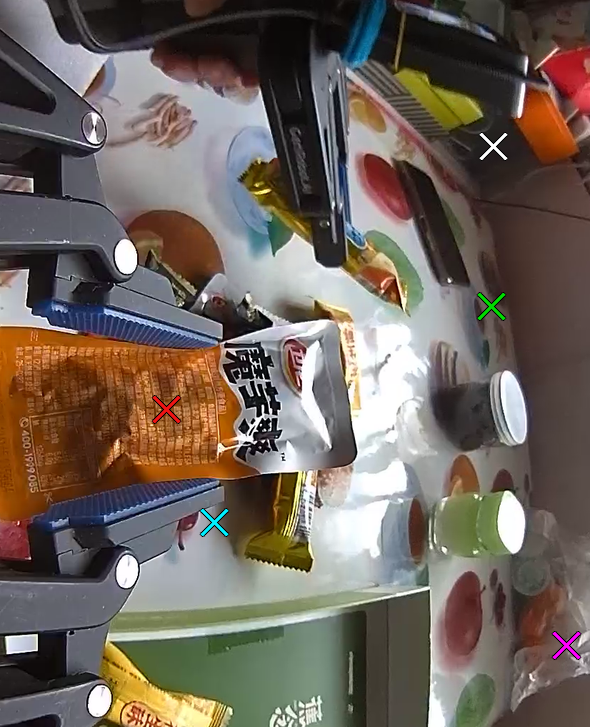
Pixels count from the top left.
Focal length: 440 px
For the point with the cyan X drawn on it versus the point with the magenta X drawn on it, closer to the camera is the point with the cyan X drawn on it.
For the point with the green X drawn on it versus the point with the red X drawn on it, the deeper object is the point with the green X drawn on it.
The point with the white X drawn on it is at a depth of 64 cm.
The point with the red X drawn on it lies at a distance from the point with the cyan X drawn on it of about 11 cm.
